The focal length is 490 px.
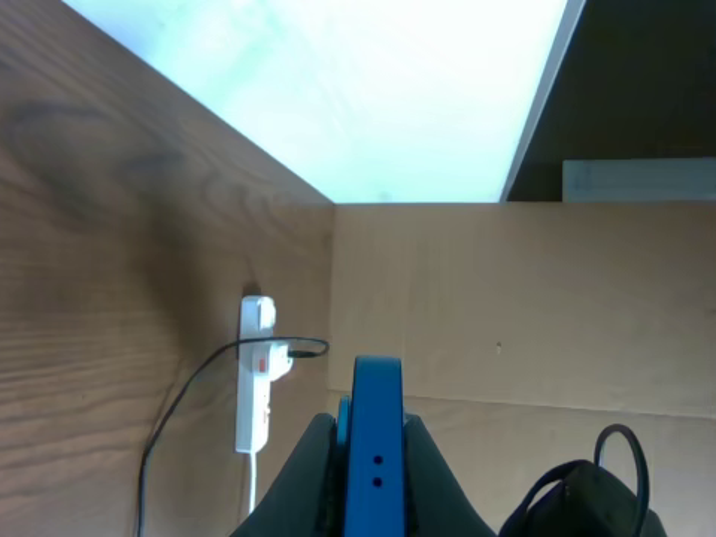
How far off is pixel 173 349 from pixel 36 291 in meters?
0.177

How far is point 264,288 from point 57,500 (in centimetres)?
39.8

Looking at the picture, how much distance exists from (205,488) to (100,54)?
0.462 m

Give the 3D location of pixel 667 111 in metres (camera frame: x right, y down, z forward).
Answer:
(0.583, -0.297, 0.889)

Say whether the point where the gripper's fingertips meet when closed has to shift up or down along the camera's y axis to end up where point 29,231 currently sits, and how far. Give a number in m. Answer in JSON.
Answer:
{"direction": "up", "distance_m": 0.058}

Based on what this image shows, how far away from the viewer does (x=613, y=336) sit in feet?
3.000

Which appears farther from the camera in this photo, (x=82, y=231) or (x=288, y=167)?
(x=288, y=167)

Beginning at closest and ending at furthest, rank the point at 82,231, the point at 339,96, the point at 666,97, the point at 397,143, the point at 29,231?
the point at 29,231 → the point at 82,231 → the point at 339,96 → the point at 397,143 → the point at 666,97

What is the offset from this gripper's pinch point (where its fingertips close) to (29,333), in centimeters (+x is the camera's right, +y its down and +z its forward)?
(-22.5, 1.0, 23.7)

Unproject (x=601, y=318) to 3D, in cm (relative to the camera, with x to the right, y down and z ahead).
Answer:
(47.3, 9.7, 92.2)

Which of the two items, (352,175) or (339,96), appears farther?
(352,175)

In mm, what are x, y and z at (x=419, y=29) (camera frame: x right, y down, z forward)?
(48, -186, 373)

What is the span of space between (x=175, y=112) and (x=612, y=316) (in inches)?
32.92

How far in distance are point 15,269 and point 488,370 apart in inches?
33.08

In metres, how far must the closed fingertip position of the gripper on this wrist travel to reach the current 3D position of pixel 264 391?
0.596

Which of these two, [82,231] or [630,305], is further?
[630,305]

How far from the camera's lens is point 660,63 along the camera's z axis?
2.789ft

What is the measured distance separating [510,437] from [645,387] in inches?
10.65

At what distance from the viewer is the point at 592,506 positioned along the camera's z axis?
25.1 centimetres

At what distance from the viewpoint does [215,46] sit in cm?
40.9

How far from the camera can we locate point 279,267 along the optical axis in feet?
2.558

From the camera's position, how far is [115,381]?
0.416 meters

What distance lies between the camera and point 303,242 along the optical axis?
2.929ft

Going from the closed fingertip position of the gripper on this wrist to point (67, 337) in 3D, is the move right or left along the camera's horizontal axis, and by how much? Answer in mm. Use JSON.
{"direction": "left", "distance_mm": 218}

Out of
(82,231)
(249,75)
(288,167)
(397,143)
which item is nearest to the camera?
(82,231)

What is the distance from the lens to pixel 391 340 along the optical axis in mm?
1027

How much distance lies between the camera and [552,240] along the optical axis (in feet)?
3.145
